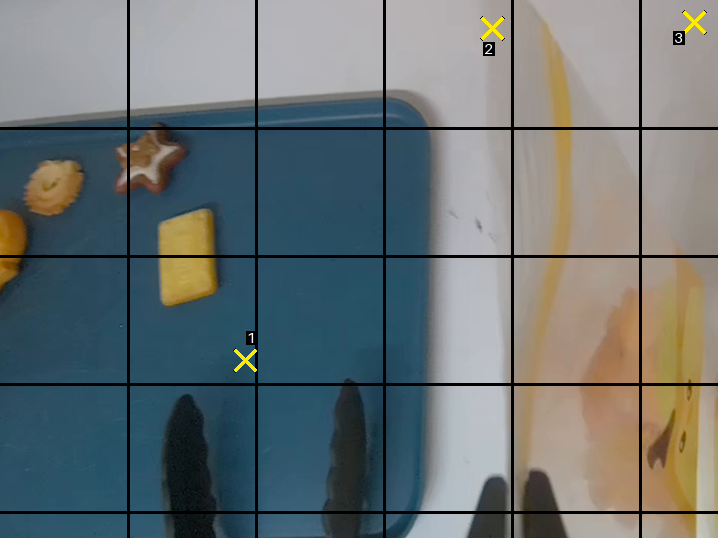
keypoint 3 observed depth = 0.32 m
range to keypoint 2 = 0.37 m
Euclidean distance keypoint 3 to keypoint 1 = 0.38 m
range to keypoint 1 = 0.38 m
